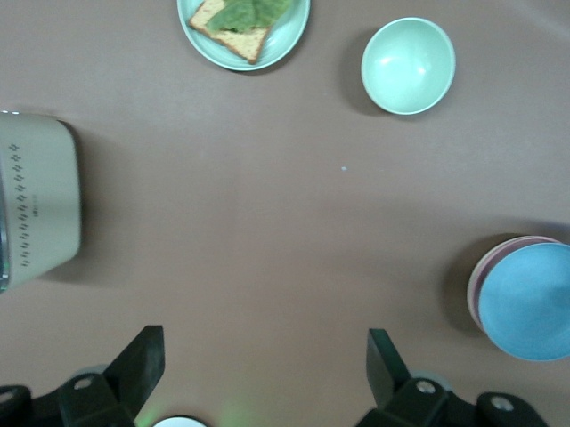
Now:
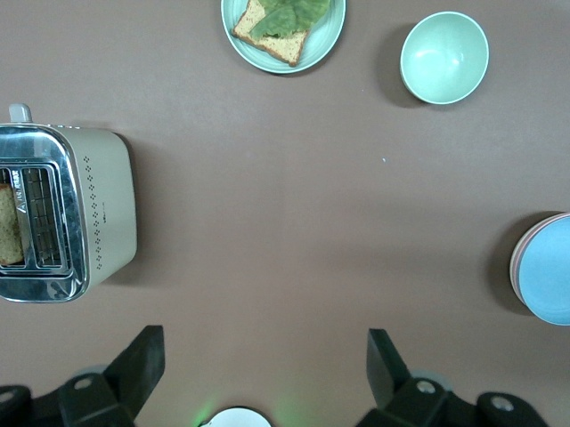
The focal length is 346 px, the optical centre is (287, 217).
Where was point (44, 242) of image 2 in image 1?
out of view
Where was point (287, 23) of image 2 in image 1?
[245, 17]
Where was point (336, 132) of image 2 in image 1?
[295, 137]
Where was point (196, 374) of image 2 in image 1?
hidden
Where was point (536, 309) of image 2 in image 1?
[491, 333]
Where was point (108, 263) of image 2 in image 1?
[39, 260]
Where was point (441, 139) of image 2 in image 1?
[404, 150]
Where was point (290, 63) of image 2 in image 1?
[249, 60]
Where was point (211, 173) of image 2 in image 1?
[162, 170]
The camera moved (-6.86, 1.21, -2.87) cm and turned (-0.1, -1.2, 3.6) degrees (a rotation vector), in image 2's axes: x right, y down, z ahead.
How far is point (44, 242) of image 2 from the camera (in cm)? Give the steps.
Same point in image 1: out of view, so can't triangulate
Estimated depth ~ 48.1 cm
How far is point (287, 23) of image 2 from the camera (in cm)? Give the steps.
Same point in image 1: (245, 17)
Lens distortion: small
Without the rotation = (245, 17) rotated by (0.1, 1.2, -3.6) degrees = (240, 20)
Shift in x = 240 - 287 = -47 px
Pixels from centre = 240 - 287 = -47 px
Depth = (focal length * move right - pixels from centre * move ahead) / shift = (346 * (-6.86) - (-47) * (-2.87)) / (-47) = (-2373.56 - 134.89) / (-47) = -2508.45 / (-47) = 53.4 cm
